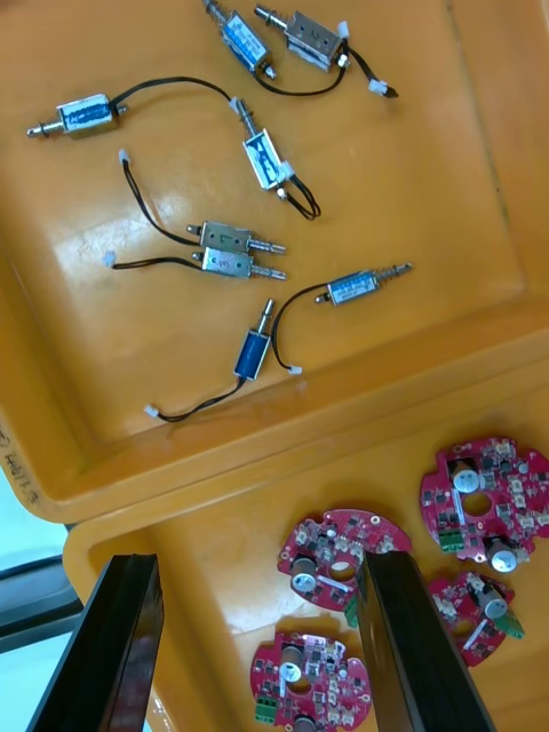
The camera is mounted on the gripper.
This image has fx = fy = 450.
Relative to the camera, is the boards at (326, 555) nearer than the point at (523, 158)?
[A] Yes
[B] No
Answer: [B] No
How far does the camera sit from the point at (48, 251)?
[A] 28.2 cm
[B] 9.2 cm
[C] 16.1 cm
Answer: [A] 28.2 cm
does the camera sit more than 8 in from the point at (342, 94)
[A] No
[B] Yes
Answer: [B] Yes
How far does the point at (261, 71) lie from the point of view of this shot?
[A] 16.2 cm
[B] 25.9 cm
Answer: [B] 25.9 cm
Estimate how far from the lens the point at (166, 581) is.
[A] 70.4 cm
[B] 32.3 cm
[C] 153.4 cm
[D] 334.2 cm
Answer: [B] 32.3 cm
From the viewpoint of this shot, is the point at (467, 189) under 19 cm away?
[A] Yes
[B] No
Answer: [B] No
